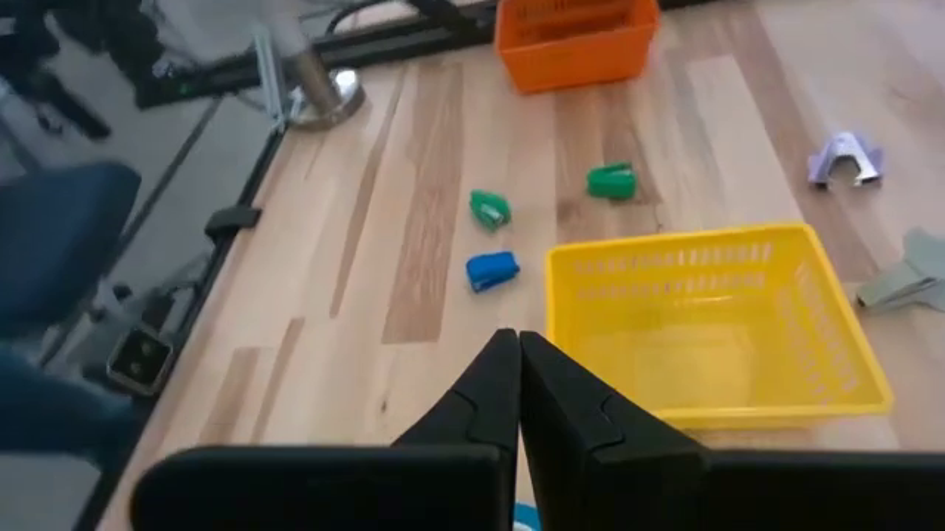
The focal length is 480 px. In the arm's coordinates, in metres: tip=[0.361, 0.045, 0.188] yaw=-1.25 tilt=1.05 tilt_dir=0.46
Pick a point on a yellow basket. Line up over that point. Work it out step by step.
Yellow basket: at (703, 316)
Going straight down, the gripper lands at: (575, 524)
Offset right in the picture ≈ 0.098 m
Offset up in the picture ≈ 0.118 m
Picture right, in the arm's axes = (cos(yaw), sin(yaw)) = (cos(-1.25), sin(-1.25)) = (0.315, -0.949)
Picture up, in the arm's axes = (-sin(yaw), cos(yaw)) = (0.949, 0.315)
Move = offset right · picture right + offset up · picture up = 0.098 · (0.315, -0.949) + 0.118 · (0.949, 0.315) = (0.143, -0.056) m
Target = tip + move = (0.361, 0.045) + (0.143, -0.056) = (0.504, -0.011) m
Distance to move = √(0.143² + (-0.056)²) = 0.154 m
Lined up before moving (within 0.02 m)? 0.154 ≥ 0.02, so no
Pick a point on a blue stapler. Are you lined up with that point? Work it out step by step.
Blue stapler: at (493, 267)
Going straight down, the gripper lands at: (575, 524)
Offset right in the picture ≈ -0.037 m
Offset up in the picture ≈ 0.169 m
Picture right, in the arm's axes = (cos(yaw), sin(yaw)) = (cos(-1.25), sin(-1.25)) = (0.315, -0.949)
Picture up, in the arm's axes = (-sin(yaw), cos(yaw)) = (0.949, 0.315)
Move = offset right · picture right + offset up · picture up = -0.037 · (0.315, -0.949) + 0.169 · (0.949, 0.315) = (0.149, 0.088) m
Target = tip + move = (0.361, 0.045) + (0.149, 0.088) = (0.510, 0.133) m
Distance to move = √(0.149² + 0.088²) = 0.173 m
Lined up (within 0.02 m)? 0.173 ≥ 0.02, so no
